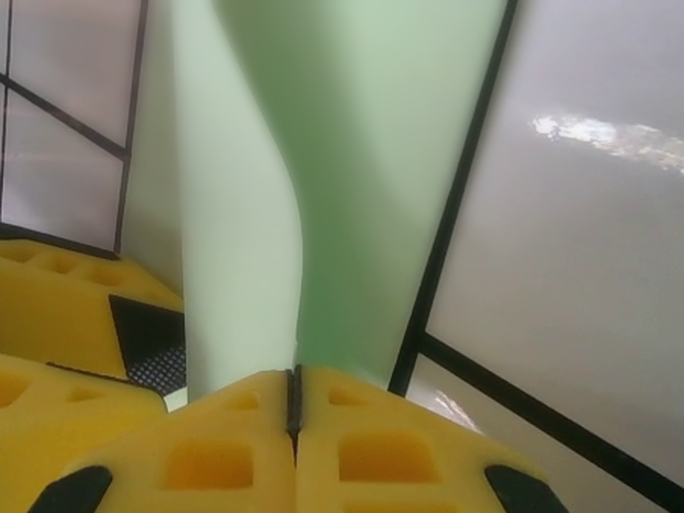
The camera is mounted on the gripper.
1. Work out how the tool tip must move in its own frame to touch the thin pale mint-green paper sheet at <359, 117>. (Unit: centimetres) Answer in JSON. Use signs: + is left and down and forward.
{"left_cm": -1.1, "down_cm": -3.6, "forward_cm": 3.2}
